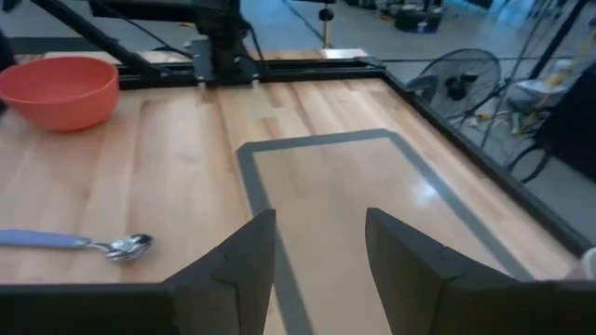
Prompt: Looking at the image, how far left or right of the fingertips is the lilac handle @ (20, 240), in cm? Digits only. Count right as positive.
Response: -29.8

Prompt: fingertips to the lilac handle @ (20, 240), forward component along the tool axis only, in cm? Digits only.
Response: 17.0

